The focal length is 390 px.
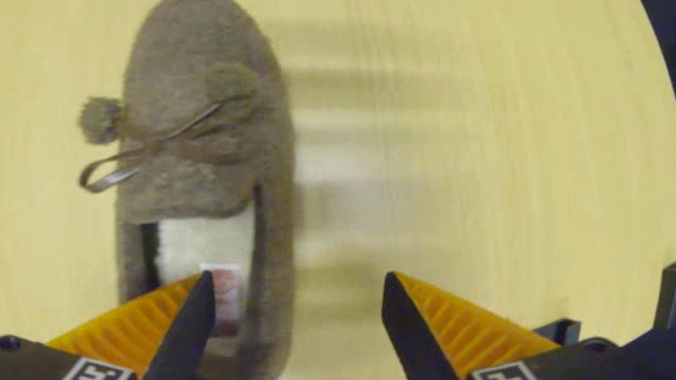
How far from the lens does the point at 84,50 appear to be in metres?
0.197

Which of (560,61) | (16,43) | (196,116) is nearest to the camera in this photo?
(196,116)

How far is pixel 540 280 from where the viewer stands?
23.9 centimetres

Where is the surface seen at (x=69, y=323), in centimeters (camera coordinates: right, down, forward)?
(-15.8, 10.6, 18.7)

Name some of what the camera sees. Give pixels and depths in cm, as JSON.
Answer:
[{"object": "wooden table", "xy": [450, 29], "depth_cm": 24.1}, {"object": "brown fuzzy shoe", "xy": [205, 152], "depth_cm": 14.7}]

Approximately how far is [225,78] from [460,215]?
0.160 meters

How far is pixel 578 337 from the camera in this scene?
0.244 meters

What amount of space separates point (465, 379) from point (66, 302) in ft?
0.714

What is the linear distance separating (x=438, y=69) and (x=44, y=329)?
0.321m

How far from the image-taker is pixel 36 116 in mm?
191

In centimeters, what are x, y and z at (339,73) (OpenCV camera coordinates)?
(0.1, -7.8, 22.3)

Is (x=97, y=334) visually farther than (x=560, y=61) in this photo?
No

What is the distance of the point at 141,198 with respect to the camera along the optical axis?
14.2 centimetres

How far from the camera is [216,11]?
0.165 m

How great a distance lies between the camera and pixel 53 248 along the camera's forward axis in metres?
0.189

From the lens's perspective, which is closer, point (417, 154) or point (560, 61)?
point (417, 154)

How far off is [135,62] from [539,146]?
25.3 cm

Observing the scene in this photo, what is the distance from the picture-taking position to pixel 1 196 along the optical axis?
18.5cm
